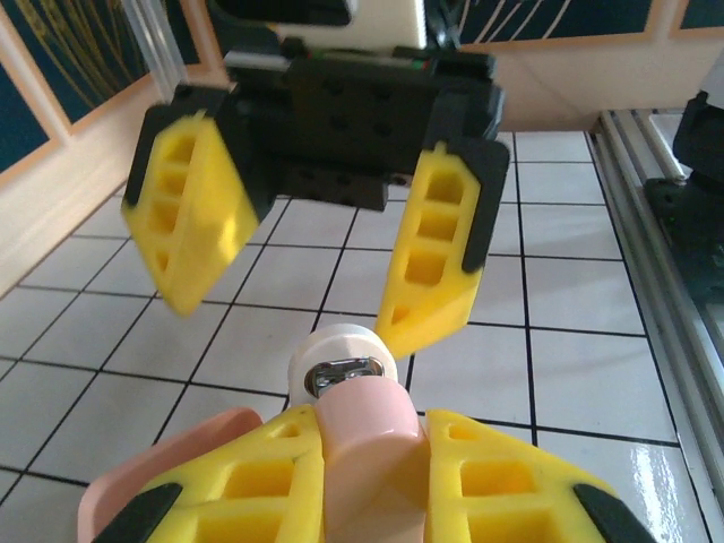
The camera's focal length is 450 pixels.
[request] Which one is farther, camera-wise: the point at (66, 258) or the point at (147, 490)?
(A) the point at (66, 258) (B) the point at (147, 490)
[reply] (A) the point at (66, 258)
[request] Give me the range from the camera to the stapler at pixel (362, 442).
(A) 3.0 inches (B) 4.8 inches
[reply] (A) 3.0 inches
[request] What's the camera's distance to the point at (167, 154)?
(A) 5.8 inches (B) 3.4 inches
[reply] (A) 5.8 inches
[request] For the log: distance between the point at (294, 463) and the stapler at pixel (362, 442)? Report lengths in inches.
[reply] 0.5 inches
[request] So how far away from us is the point at (294, 463) in this picture?
(A) 2.8 inches (B) 0.5 inches (C) 0.9 inches (D) 1.6 inches
[reply] (A) 2.8 inches
